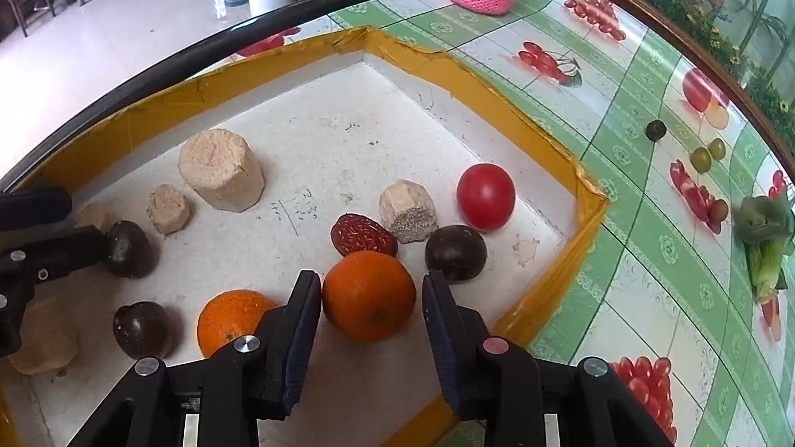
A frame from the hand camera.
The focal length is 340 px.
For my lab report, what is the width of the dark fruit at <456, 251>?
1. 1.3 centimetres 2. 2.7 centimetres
2
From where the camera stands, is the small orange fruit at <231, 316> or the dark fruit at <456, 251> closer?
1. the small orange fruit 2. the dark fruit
1
